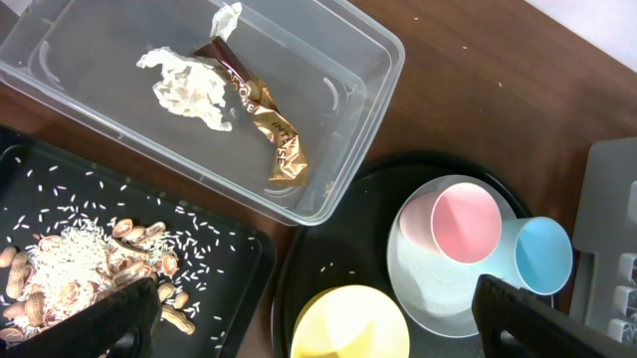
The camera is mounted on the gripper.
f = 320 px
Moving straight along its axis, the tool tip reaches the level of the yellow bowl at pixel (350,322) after 0.18 m.
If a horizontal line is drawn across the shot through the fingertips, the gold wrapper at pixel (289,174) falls above it.
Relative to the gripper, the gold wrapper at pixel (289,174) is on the left.
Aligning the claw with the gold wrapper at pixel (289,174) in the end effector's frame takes 0.03 m left and 0.07 m down.
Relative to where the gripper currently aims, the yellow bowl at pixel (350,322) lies 0.04 m right and 0.22 m down.
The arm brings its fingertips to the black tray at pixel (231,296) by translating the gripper 0.09 m left, 0.18 m down and 0.17 m forward.
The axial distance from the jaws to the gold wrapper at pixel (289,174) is 0.23 m.
